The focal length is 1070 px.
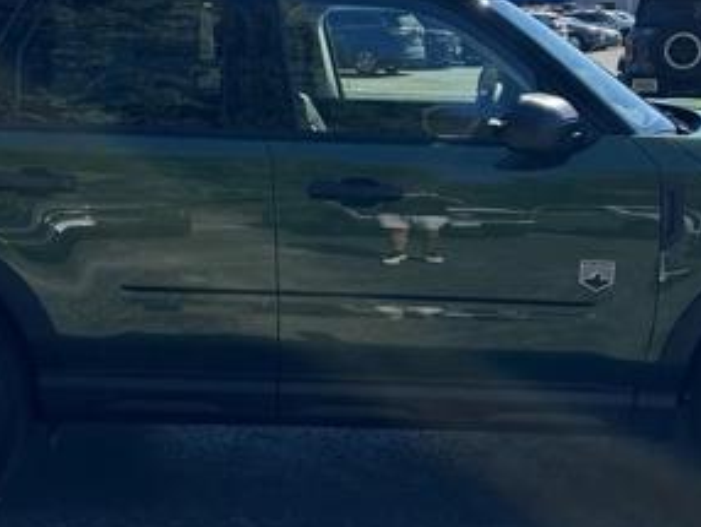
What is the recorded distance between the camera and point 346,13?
3.51 metres

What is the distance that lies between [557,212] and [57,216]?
1.57 m

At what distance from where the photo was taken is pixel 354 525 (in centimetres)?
370

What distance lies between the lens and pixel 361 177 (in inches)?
130

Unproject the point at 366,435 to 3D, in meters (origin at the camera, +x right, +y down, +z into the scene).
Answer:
(0.07, 0.69, 4.47)

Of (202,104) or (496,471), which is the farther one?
(496,471)

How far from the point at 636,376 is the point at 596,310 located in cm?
26

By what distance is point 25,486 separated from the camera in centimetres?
403

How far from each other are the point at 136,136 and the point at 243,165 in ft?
1.21

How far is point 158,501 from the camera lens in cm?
388

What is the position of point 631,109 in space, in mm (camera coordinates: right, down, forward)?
(941, -517, 3536)

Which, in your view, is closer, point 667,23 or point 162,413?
point 162,413

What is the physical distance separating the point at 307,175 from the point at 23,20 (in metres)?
1.09

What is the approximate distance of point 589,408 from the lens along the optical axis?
136 inches

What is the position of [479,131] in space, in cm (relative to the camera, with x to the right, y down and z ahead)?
(41, -42, 340)

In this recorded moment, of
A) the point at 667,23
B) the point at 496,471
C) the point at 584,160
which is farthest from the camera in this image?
the point at 667,23

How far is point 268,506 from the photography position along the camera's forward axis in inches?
151

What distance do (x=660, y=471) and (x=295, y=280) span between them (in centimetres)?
166

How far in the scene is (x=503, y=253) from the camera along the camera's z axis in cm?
332

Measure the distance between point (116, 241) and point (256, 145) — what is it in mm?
539

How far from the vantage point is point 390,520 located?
3.73 metres

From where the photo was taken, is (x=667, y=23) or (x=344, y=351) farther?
(x=667, y=23)

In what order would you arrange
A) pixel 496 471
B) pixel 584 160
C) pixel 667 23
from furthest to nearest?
pixel 667 23
pixel 496 471
pixel 584 160
